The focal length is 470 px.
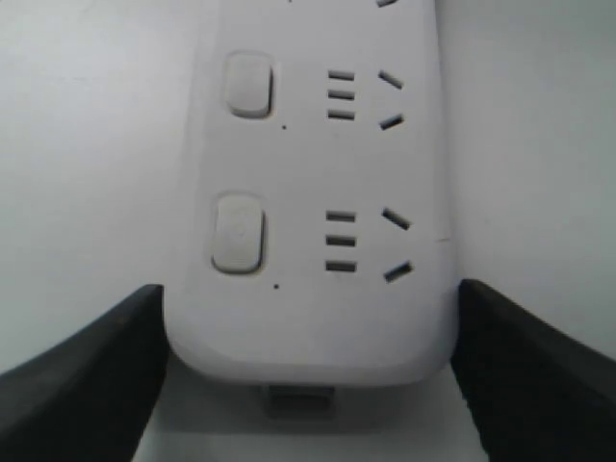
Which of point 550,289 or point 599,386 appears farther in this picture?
point 550,289

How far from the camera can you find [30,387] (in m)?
0.07

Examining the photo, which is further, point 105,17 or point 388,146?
point 105,17

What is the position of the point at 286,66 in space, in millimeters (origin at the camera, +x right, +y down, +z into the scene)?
(-6, -39, 131)

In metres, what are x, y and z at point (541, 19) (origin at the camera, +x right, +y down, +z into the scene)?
(0.093, -0.075, 0.189)

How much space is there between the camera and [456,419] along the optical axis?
0.444 feet

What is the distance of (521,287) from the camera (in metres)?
0.15

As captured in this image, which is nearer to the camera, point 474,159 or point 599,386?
point 599,386

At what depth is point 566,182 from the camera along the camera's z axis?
0.545ft

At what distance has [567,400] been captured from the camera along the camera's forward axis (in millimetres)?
74

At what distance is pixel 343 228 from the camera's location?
0.12 metres

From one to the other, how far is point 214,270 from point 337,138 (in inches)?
1.87

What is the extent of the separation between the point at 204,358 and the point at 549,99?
15.2 cm

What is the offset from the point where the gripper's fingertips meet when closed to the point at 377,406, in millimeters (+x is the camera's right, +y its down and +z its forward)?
(18, 23, 14)

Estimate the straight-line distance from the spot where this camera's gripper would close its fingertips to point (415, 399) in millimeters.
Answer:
40

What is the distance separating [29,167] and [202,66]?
0.198 ft

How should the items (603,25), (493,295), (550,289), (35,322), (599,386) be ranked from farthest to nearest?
1. (603,25)
2. (550,289)
3. (35,322)
4. (493,295)
5. (599,386)

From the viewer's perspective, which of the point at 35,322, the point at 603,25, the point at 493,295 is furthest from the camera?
the point at 603,25

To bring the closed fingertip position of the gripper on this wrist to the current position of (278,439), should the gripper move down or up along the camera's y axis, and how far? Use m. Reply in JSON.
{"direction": "down", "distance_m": 0.029}

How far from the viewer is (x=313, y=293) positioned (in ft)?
0.37

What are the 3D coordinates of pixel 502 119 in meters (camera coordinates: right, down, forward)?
(0.070, -0.032, 0.171)

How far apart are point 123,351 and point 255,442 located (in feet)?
0.17

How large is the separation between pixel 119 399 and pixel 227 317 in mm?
26

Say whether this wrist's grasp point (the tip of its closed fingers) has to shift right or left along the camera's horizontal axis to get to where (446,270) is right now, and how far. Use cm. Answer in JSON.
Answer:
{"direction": "right", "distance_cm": 3.3}

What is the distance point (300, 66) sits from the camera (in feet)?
0.43

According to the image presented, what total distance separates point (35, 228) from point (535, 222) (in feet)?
0.51

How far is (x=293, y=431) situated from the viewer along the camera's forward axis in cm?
12.8
